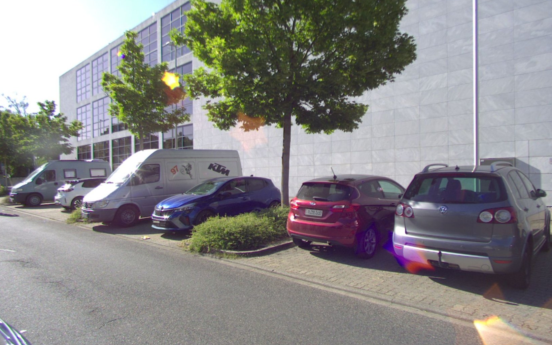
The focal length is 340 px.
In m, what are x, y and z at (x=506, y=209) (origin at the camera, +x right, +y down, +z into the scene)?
(2.83, 0.44, 4.07)

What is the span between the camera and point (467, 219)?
421 cm

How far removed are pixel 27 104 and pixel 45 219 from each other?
65.4 m

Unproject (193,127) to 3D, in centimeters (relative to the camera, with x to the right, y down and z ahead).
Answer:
(-637, -342, 2610)

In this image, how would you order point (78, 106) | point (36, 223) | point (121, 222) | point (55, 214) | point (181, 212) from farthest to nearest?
point (78, 106)
point (55, 214)
point (36, 223)
point (121, 222)
point (181, 212)

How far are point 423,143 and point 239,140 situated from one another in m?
12.0

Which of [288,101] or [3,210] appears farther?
[3,210]

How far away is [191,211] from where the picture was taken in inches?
323

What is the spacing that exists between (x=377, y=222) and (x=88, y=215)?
8.44 m

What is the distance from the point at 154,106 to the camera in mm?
13547

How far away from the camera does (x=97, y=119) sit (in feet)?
127

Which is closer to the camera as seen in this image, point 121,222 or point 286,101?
point 286,101

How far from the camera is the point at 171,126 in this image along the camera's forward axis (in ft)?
46.5

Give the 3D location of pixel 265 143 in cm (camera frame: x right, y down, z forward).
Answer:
(-65, -177, 2089)

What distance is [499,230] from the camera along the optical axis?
4.02m

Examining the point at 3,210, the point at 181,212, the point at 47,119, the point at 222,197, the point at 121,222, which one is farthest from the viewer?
the point at 47,119

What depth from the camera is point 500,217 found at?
13.3 feet

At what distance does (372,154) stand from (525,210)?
12121mm

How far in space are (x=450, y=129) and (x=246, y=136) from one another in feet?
40.5

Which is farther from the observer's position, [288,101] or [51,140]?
[51,140]

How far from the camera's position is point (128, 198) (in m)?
10.3

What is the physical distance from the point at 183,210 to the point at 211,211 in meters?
0.72

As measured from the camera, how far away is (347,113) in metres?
8.22
